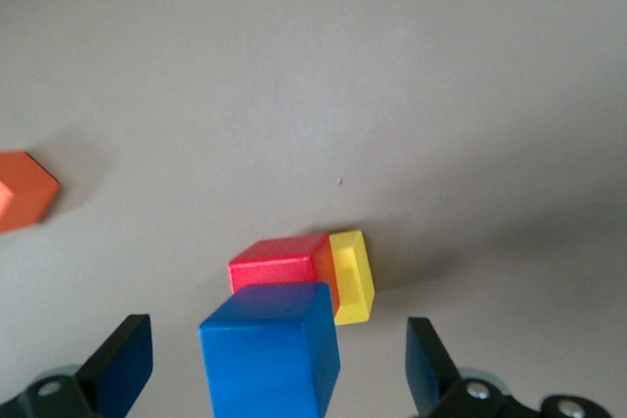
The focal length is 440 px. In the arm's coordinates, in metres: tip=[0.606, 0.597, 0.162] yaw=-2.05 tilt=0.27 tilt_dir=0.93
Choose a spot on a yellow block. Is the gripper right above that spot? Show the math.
Yellow block: pixel (356, 284)
Where the gripper would land: (300, 306)
Error right in the image ≈ 0.008 m
Error up in the image ≈ -0.020 m, ignoring height (the point only appears above the landing spot because of the viewpoint)
Image right, in the arm's axes = (cos(yaw), sin(yaw)) = (cos(-2.05), sin(-2.05)) = (-0.461, -0.887)
Image up, in the arm's axes = (-sin(yaw), cos(yaw)) = (0.887, -0.461)
Move = error right * image right + error up * image up = 0.008 * (-0.461, -0.887) + (-0.020) * (0.887, -0.461) = (-0.021, 0.002) m
New position = tip + move = (0.606, 0.597) + (-0.021, 0.002) = (0.585, 0.599) m
Distance to move = sqrt((-0.021)^2 + 0.002^2) = 0.021 m
Lined up (within 0.02 m)? 0.021 >= 0.02, so no
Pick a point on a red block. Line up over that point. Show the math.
Red block: pixel (295, 259)
Where the gripper would land: (300, 306)
Error right in the image ≈ -0.015 m
Error up in the image ≈ 0.008 m
Image right, in the arm's axes = (cos(yaw), sin(yaw)) = (cos(-2.05), sin(-2.05)) = (-0.461, -0.887)
Image up, in the arm's axes = (-sin(yaw), cos(yaw)) = (0.887, -0.461)
Move = error right * image right + error up * image up = -0.015 * (-0.461, -0.887) + 0.008 * (0.887, -0.461) = (0.014, 0.010) m
New position = tip + move = (0.606, 0.597) + (0.014, 0.010) = (0.620, 0.607) m
Distance to move = sqrt(0.014^2 + 0.010^2) = 0.017 m
Lined up before moving (within 0.02 m)? 0.017 < 0.02, so yes
